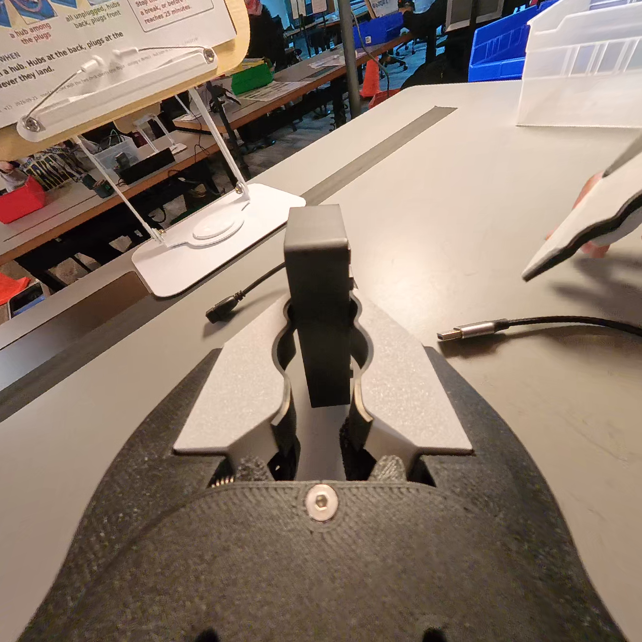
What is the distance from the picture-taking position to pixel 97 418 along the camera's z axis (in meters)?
0.222

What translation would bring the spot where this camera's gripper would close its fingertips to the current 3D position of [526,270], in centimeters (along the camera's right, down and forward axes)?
(13.7, -1.8, 2.7)

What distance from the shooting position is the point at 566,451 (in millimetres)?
138

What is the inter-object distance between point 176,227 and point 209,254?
120mm

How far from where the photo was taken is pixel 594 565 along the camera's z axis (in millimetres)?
112

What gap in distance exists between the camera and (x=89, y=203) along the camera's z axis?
1202 mm

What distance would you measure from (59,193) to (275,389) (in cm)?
204.5

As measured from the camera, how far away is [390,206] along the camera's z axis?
31.9cm

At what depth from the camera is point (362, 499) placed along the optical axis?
0.167 feet

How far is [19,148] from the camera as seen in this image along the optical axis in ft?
0.866

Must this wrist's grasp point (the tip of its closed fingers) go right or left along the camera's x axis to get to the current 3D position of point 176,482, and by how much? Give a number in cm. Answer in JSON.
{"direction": "left", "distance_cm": 3.1}

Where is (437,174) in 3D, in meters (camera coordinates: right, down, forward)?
(0.147, -0.185, 0.340)

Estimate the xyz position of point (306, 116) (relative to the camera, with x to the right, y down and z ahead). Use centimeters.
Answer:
(-21.8, -299.1, 394.1)

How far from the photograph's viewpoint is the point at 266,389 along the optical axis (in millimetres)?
79

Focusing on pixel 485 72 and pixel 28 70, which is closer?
pixel 28 70

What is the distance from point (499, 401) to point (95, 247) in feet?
7.146

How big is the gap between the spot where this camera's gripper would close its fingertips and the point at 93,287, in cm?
37.2

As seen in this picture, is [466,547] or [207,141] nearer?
[466,547]

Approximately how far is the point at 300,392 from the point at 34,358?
310 millimetres

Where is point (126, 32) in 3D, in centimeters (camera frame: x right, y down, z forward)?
(-19.6, -29.0, 27.1)

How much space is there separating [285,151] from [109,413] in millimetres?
3660

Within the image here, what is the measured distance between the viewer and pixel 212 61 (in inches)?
11.92

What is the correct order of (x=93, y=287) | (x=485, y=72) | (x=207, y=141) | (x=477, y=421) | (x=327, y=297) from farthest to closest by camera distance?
(x=207, y=141) > (x=485, y=72) > (x=93, y=287) > (x=327, y=297) > (x=477, y=421)

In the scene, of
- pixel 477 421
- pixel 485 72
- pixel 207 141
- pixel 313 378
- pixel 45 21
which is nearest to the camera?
pixel 477 421

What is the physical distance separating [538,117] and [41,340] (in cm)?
67.0

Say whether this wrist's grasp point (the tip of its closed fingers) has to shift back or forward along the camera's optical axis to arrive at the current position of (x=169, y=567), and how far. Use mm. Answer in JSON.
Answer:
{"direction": "back", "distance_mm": 110}

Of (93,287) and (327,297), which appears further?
(93,287)
